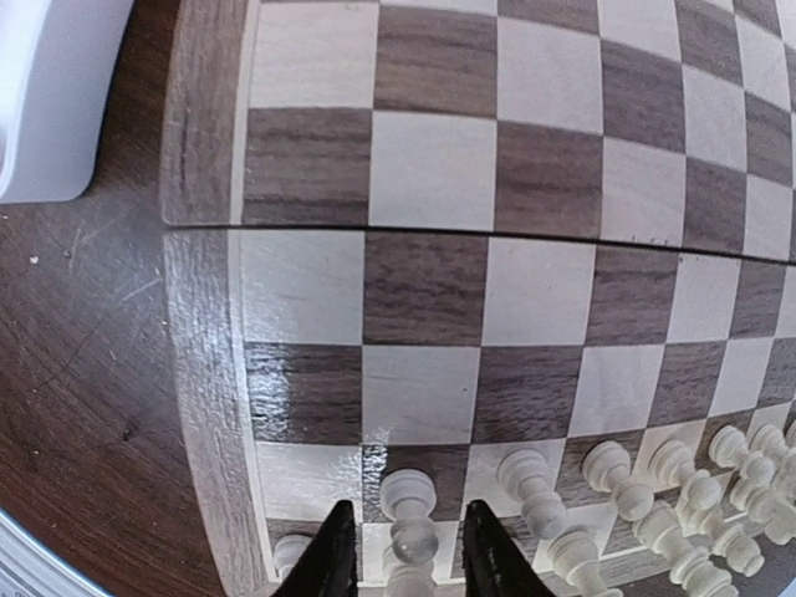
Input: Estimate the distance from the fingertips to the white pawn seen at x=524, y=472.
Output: 3.7 cm
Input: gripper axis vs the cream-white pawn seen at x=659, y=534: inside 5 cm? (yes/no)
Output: No
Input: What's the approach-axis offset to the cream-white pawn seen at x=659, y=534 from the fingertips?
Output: 0.9 cm
